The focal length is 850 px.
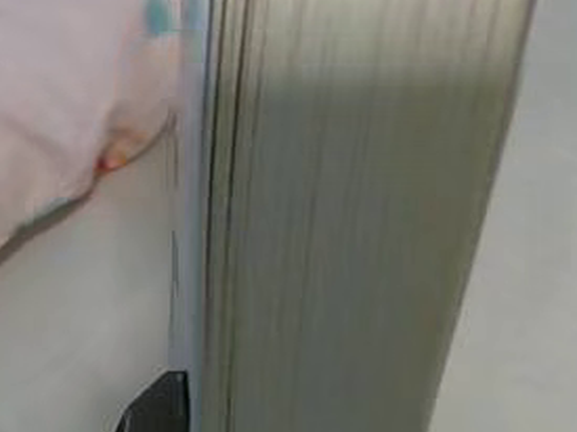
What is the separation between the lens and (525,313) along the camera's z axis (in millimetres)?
355

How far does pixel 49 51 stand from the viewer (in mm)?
367

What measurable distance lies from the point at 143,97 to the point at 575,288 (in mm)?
205

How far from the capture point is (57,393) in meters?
0.351

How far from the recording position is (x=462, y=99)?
2.20 inches

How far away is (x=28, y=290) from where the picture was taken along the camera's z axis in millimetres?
381

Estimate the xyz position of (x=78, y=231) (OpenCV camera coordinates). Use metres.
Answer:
(-0.100, 0.007, 0.398)

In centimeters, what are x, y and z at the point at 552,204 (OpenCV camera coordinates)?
(11.3, -0.4, 39.3)

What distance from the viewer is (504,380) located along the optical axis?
335 mm

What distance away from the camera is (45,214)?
1.262 feet

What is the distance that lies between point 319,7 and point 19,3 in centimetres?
34.2

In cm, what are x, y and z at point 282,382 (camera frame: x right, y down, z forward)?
(-0.1, 1.1, 5.7)

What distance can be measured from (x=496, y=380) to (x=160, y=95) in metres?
0.199

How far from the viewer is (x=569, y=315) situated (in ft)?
1.160

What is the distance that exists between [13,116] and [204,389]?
1.062 ft

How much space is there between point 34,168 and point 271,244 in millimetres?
329

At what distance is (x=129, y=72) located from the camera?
391mm
